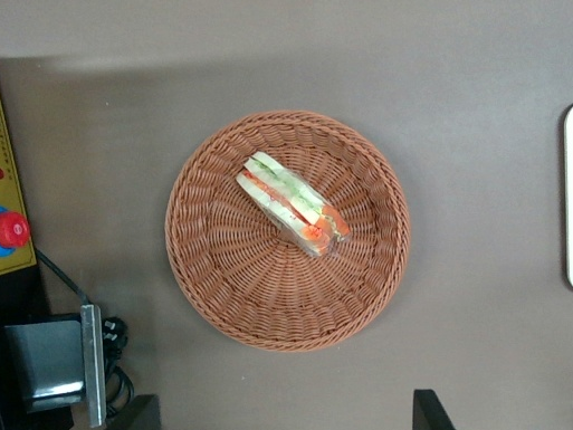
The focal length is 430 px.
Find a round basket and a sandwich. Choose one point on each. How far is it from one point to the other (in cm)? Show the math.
Round basket: pixel (215, 264), depth ≈ 56.3 cm
Sandwich: pixel (293, 204), depth ≈ 46.1 cm
Difference in the image plane ≈ 13.4 cm
Depth difference = 56.3 - 46.1 = 10.2 cm
Total distance = sqrt(difference in the image plane^2 + depth difference^2) = sqrt(13.4^2 + 10.2^2) = 16.8 cm
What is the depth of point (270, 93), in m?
0.55
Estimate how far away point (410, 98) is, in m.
0.56
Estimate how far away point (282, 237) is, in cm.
56.0
